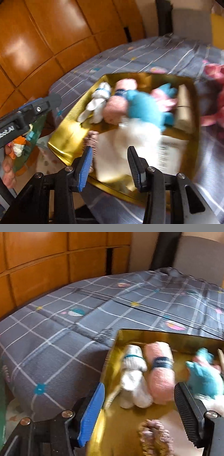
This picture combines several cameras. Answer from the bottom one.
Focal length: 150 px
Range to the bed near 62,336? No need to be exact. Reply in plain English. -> In camera coordinates, the bed near 62,336 has a depth of 15 inches.
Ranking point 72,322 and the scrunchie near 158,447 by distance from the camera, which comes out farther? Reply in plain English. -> Measured from the camera, the farther of point 72,322 and the scrunchie near 158,447 is point 72,322.
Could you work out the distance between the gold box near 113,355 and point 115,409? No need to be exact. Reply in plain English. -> In the real scene, the gold box near 113,355 and point 115,409 are separated by 4 inches, point to point.
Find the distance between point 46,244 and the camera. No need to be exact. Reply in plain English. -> Point 46,244 has a depth from the camera of 24 inches.
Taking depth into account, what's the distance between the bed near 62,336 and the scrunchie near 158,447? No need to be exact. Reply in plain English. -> Taking depth into account, the bed near 62,336 and the scrunchie near 158,447 are 13 inches apart.
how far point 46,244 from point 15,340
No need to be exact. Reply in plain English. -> As the crow flies, point 46,244 to point 15,340 is 21 inches.
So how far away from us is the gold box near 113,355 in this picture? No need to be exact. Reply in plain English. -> The gold box near 113,355 appears at a camera distance of 12 inches.
